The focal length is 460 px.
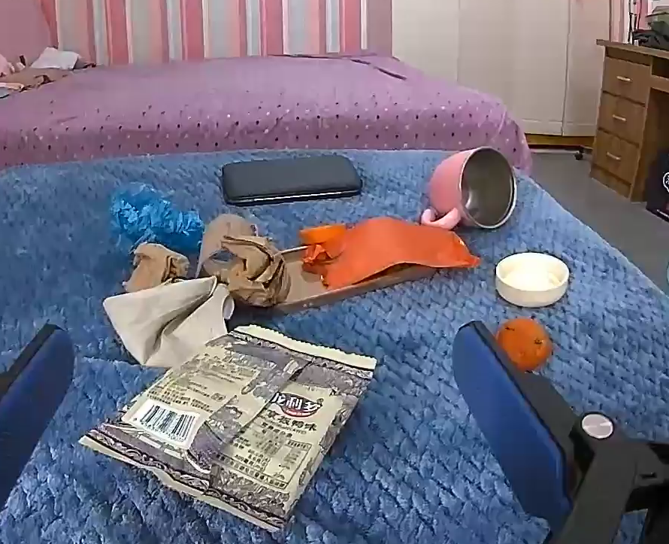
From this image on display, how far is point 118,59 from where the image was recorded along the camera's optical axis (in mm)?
2625

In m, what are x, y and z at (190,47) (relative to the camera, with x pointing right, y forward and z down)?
(-0.919, 2.681, -1.458)

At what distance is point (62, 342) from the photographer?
95mm

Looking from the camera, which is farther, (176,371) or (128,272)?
(128,272)

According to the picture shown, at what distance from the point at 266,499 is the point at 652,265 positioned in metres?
1.730

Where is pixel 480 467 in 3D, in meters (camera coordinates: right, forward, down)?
(0.077, 0.216, 0.101)

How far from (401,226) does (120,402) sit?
0.833 ft

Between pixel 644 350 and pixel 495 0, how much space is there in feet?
8.581

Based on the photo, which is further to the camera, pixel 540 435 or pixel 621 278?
pixel 621 278

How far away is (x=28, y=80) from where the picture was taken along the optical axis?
5.495 feet

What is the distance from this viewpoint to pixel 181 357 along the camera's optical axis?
0.867 feet

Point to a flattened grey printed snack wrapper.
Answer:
(238, 420)

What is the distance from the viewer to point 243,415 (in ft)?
0.650

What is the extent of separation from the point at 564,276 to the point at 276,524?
0.286 m

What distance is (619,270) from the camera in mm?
379

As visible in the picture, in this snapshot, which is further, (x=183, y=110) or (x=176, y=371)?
(x=183, y=110)

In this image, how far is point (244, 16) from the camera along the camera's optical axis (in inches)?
103.75

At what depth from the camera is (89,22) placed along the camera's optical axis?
8.076ft
